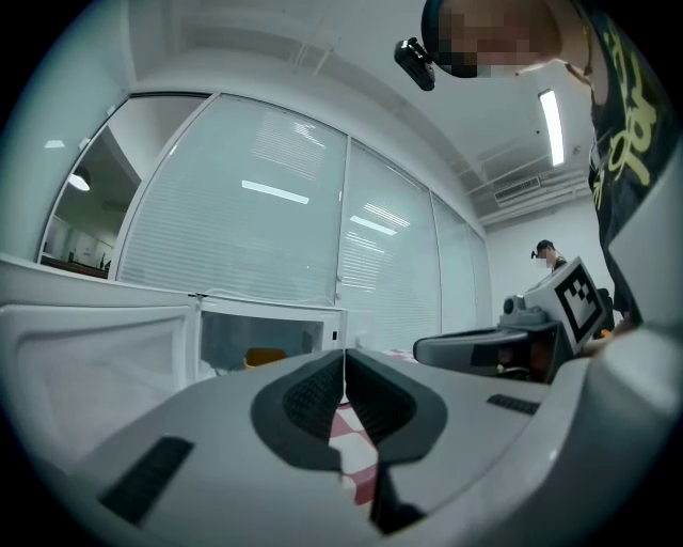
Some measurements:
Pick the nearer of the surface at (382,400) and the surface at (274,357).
surface at (382,400)

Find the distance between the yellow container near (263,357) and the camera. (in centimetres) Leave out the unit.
43.2

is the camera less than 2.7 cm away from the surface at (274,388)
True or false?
false

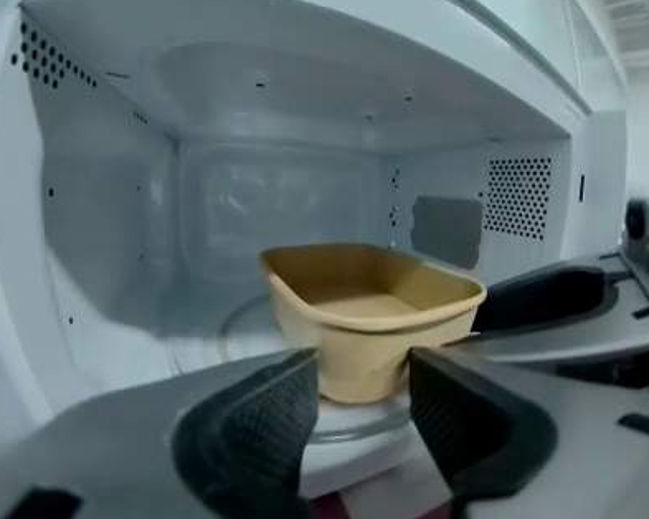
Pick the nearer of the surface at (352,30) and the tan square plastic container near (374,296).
surface at (352,30)

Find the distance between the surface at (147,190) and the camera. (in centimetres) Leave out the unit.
21.6

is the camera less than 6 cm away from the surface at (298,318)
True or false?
false

